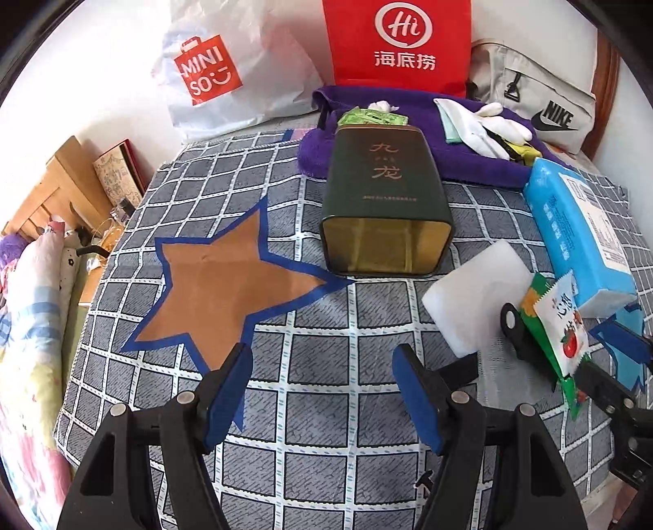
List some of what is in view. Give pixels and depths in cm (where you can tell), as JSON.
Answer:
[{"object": "white plastic bag", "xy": [228, 69]}, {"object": "purple towel", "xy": [469, 163], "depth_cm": 19.8}, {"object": "white sponge block", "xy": [477, 293], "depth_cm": 12.8}, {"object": "brown star", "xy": [228, 285], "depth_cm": 18.9}, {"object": "checked bedspread", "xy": [334, 355], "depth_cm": 15.5}, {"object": "dark green tin", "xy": [383, 195], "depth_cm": 13.6}]

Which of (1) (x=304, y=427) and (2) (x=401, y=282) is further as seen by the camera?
(2) (x=401, y=282)

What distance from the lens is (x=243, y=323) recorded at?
0.564 feet

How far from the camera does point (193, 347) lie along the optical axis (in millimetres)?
166

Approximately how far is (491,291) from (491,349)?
3.5 centimetres

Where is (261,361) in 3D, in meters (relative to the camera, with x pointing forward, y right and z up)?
(0.156, -0.040, -0.051)

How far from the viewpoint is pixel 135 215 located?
0.255 m

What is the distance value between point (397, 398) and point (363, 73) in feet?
1.417

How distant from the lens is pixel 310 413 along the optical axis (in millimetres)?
137

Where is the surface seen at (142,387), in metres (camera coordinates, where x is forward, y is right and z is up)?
(0.150, -0.144, -0.083)

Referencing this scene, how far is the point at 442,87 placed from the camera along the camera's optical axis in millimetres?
281

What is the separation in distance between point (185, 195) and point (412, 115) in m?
0.339

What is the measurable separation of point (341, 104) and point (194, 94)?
21.4 centimetres

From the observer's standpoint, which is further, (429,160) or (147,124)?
(147,124)

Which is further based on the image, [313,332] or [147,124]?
[147,124]

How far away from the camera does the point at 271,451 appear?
12.7 centimetres

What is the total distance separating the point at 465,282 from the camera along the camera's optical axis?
134 mm

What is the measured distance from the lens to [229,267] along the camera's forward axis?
0.649 ft
